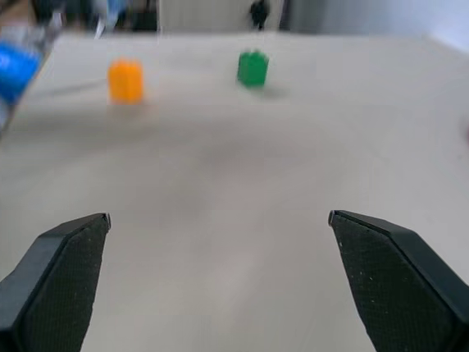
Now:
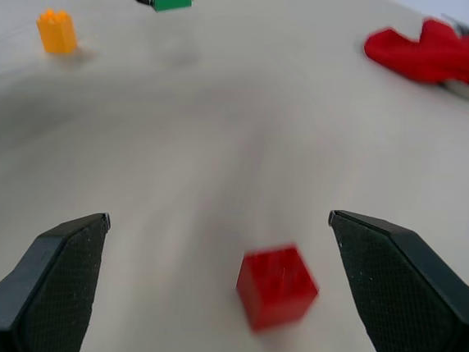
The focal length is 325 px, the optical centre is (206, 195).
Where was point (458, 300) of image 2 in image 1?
on the gripper
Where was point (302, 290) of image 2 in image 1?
out of view
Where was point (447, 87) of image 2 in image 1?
out of view
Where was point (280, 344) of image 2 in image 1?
out of view
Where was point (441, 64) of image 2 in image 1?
out of view
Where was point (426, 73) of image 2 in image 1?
out of view
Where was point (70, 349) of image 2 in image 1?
on the gripper
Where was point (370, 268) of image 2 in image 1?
on the gripper
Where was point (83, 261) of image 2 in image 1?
on the gripper
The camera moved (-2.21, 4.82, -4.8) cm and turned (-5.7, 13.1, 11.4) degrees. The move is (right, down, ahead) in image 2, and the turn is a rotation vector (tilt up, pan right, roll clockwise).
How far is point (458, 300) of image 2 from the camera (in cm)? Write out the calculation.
Match in image 1: it moves with the camera, so can't triangulate
Depth ≈ 5.8 cm
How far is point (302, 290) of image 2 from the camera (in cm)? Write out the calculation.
Match in image 1: out of view, so can't triangulate
Depth ≈ 15.8 cm
